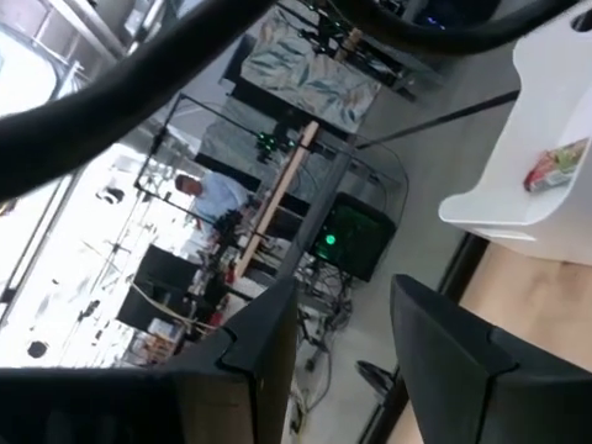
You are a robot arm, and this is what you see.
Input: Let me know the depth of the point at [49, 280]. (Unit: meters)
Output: around 3.62 meters
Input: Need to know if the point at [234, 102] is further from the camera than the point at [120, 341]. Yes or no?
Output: yes
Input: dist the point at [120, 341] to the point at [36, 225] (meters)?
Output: around 1.24 meters
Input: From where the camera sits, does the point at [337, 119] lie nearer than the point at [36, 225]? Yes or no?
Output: no
